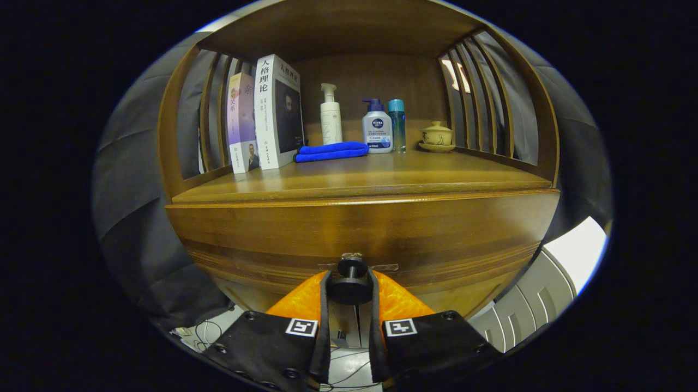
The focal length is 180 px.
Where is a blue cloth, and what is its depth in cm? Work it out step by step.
Position in the image: (331, 151)
Endpoints: (296, 154), (369, 147)
Apparent size = √((369 − 296)² + (154 − 147)²) = 73 px
Actual size ≈ 13.4 cm
Distance from the camera = focal length × actual size ÷ apparent size = 180 × 13.4 ÷ 73 = 33.0 cm
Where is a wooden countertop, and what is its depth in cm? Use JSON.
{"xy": [381, 179], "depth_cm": 15.4}
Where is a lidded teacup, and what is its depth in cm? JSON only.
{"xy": [437, 136], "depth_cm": 33.1}
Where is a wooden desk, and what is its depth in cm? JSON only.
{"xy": [360, 177], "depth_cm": 16.9}
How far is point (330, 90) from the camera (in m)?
0.317
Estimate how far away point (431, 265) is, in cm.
15.6
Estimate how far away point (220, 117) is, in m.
0.242
